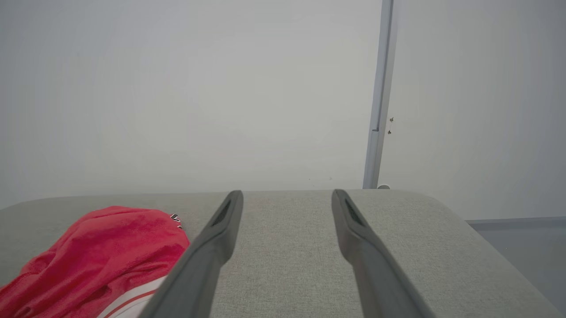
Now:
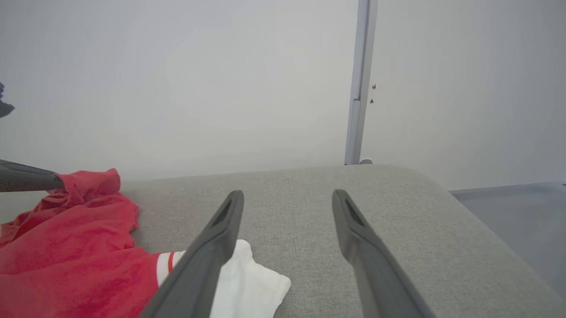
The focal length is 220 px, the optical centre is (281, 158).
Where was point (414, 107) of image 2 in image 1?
[430, 138]
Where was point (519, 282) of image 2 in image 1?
[521, 296]
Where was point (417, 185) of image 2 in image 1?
[430, 209]
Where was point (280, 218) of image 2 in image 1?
[305, 230]
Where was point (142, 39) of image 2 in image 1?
[194, 74]
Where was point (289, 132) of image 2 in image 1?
[312, 156]
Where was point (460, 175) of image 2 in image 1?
[480, 206]
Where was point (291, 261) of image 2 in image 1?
[315, 265]
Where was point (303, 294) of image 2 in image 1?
[326, 291]
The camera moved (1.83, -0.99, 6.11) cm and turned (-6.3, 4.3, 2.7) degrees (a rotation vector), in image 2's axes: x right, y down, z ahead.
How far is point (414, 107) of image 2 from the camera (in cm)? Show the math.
Same point in image 1: (430, 138)
Lens distortion: small
Without the rotation = (430, 138) rotated by (6.3, -4.3, -2.7) degrees = (408, 108)
Shift in x = 408 - 414 = -6 px, too small to triangulate
Estimated depth: about 65.3 cm
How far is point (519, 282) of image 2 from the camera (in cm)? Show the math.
Same point in image 1: (521, 296)
Lens distortion: too large to triangulate
Estimated depth: about 22.4 cm
